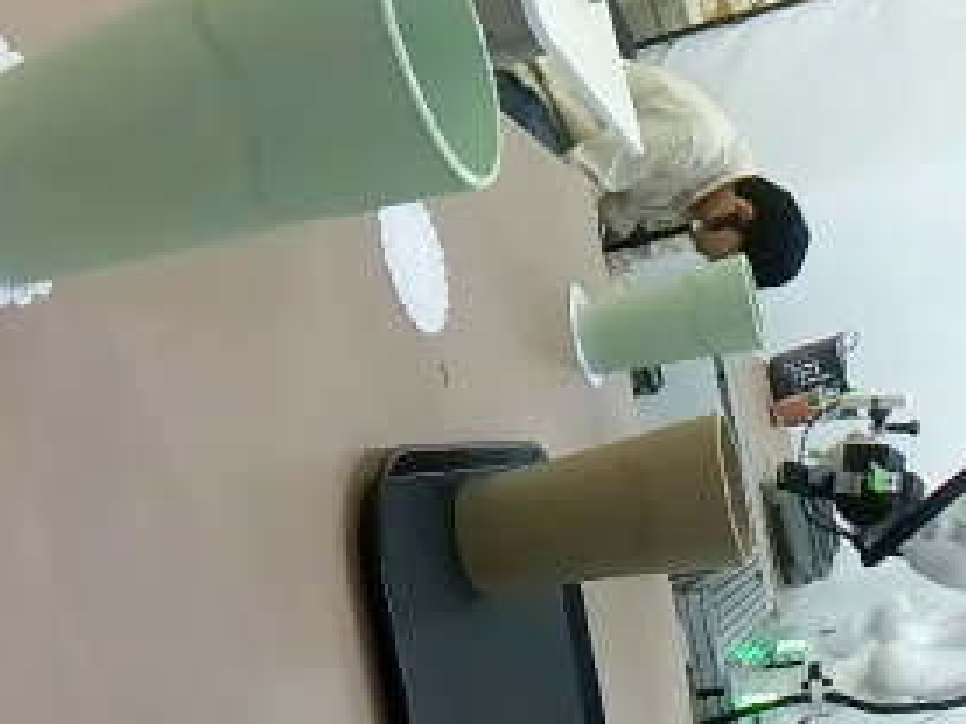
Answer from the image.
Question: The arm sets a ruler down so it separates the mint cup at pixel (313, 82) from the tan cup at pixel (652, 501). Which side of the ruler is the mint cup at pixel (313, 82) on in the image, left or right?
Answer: left

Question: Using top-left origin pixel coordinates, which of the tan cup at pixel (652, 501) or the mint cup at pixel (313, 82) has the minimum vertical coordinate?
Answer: the mint cup

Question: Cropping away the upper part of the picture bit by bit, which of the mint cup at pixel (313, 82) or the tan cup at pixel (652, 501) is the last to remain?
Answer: the tan cup

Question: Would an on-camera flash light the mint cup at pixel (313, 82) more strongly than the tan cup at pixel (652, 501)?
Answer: yes

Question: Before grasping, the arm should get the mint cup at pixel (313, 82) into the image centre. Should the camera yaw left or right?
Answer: left

